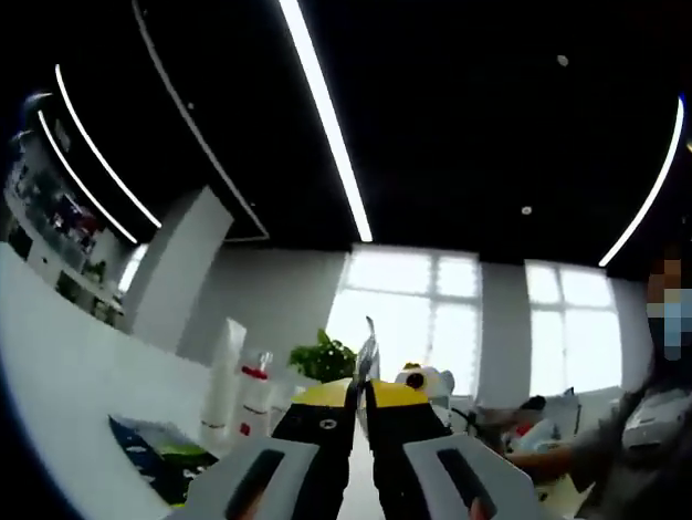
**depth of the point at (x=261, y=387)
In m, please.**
0.251

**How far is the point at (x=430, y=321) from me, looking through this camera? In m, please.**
2.383

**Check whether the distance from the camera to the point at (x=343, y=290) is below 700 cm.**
Yep.

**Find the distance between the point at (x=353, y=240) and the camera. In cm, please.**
315.9

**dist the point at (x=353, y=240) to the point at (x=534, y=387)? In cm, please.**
291.1

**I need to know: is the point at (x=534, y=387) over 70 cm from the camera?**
Yep.

